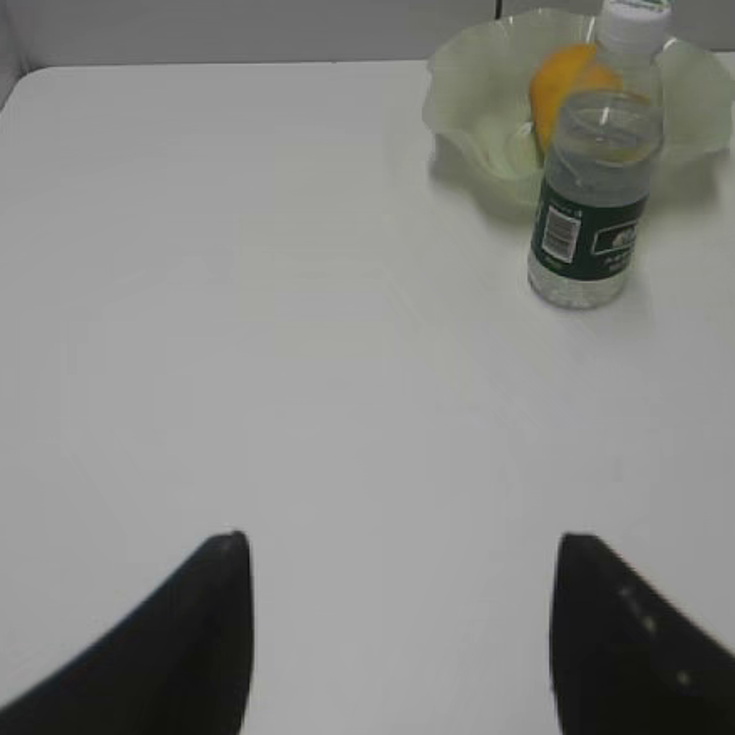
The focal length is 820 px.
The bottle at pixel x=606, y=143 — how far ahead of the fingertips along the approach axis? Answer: About 326 millimeters
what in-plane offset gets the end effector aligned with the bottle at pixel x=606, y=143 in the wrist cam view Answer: Right 107 millimeters, up 35 millimeters
